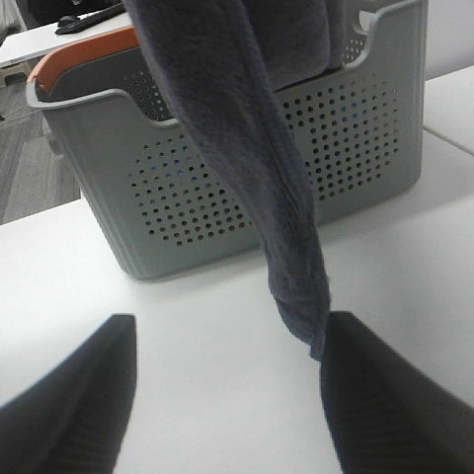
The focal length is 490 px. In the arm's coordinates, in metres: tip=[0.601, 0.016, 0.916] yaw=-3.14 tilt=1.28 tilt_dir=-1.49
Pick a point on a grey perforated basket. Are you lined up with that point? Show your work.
Grey perforated basket: at (167, 217)
Spot straight below the gripper: below the image
Gap right in the image ≈ -0.085 m
Gap up in the image ≈ 0.267 m
Image right, in the arm's axes = (cos(yaw), sin(yaw)) = (cos(-3.14), sin(-3.14)) = (-1.000, -0.002)
Image up, in the arm's axes = (-sin(yaw), cos(yaw)) = (0.002, -1.000)
Move = gap right * image right + gap up * image up = -0.085 * (-1.000, -0.002) + 0.267 * (0.002, -1.000) = (0.086, -0.267) m
Goal = tip + move = (0.601, 0.016) + (0.086, -0.267) = (0.687, -0.251) m
Distance to move = sqrt(0.086^2 + (-0.267)^2) = 0.281 m
Lined up (within 0.02 m)? 0.281 >= 0.02, so no
